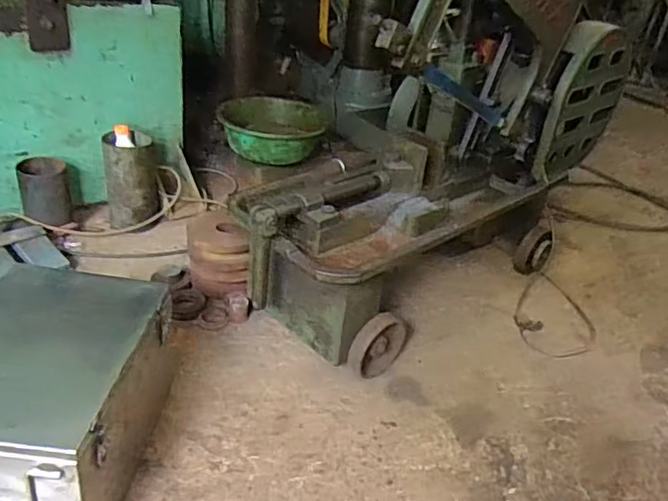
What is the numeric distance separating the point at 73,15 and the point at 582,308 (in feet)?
4.521

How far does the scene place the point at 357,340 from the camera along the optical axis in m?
1.063

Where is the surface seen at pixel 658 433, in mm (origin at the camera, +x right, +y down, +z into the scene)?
(622, 351, 1064)

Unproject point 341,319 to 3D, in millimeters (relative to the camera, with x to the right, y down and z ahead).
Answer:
(14, 124, 1011)

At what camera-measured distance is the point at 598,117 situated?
1.439m

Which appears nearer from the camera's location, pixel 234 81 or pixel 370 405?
pixel 370 405

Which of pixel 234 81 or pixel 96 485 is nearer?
pixel 96 485

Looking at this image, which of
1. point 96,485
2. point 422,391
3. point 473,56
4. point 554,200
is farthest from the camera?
point 554,200

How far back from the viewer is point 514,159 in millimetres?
1349

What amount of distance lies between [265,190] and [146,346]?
418 mm

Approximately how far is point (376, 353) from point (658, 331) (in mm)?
769

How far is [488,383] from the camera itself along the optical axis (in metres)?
1.131

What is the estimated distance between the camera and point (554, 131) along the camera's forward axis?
129.7 cm

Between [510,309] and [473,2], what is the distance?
0.704 m

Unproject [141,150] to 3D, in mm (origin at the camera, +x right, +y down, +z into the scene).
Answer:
(-468, -243, 1397)

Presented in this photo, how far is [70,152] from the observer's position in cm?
139.3

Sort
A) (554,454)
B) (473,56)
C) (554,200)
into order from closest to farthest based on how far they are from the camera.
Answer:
(554,454) < (473,56) < (554,200)

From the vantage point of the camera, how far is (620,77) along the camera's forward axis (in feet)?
4.563

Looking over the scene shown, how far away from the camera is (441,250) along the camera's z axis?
61.35 inches

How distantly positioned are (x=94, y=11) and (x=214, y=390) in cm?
89.4

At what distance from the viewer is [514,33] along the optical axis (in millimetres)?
1215

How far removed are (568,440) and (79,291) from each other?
2.871 feet
